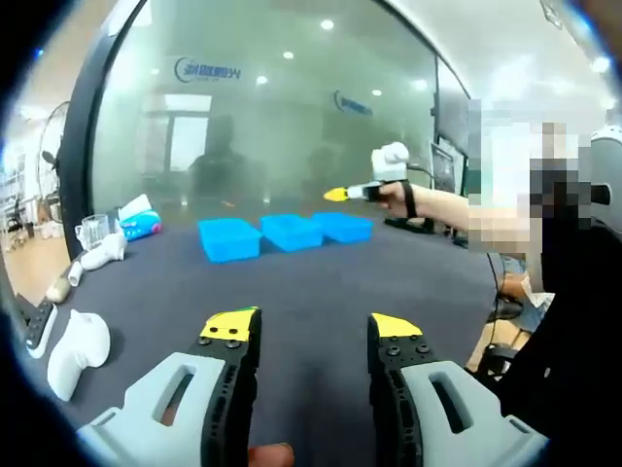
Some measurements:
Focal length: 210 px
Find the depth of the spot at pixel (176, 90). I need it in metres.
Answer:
The spot at pixel (176, 90) sits about 0.429 m away.
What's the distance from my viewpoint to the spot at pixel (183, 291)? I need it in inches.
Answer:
About 10.3 in.
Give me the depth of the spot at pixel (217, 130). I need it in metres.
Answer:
The camera is 0.555 m from the spot at pixel (217, 130).
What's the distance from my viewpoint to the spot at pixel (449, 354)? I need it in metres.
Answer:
Its depth is about 0.177 m.
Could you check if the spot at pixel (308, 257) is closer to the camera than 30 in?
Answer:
yes
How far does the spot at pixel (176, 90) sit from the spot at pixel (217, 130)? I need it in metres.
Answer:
Around 0.214 m, point to point.
